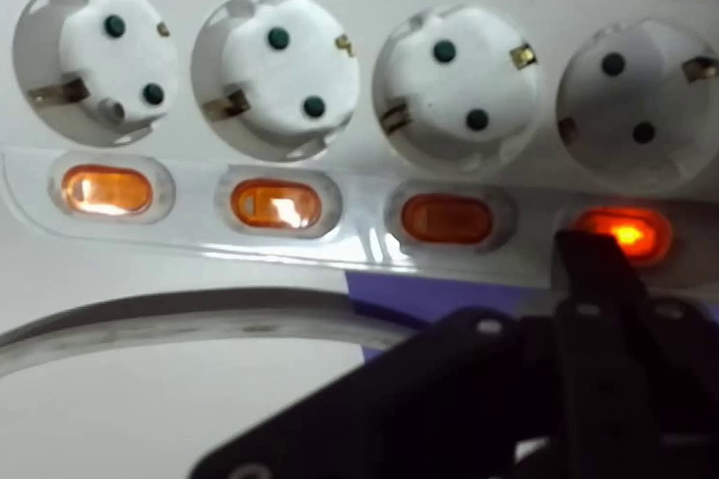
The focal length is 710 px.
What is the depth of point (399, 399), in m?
0.100
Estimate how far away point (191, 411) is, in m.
0.230
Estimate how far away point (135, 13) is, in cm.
17.7
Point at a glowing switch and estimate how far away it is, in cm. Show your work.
Pixel: (642, 234)
Edges: (595, 207), (668, 250)
Apparent size = √((668 − 595)² + (250 − 207)²) = 85 px
Real size ≈ 2.0 cm
Distance from the camera = focal length × real size ÷ apparent size = 710 × 2.0 ÷ 85 = 16.7 cm
